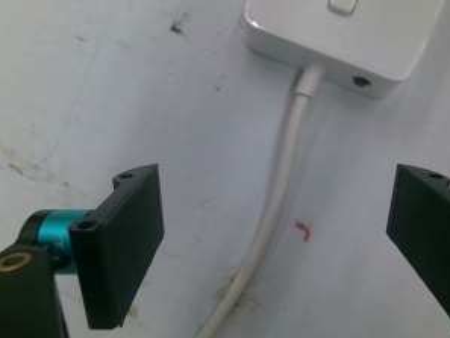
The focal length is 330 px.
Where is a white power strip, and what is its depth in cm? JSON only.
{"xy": [361, 35], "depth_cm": 15.3}
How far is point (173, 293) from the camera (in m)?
0.19
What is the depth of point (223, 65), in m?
0.19
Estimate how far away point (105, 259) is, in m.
0.07
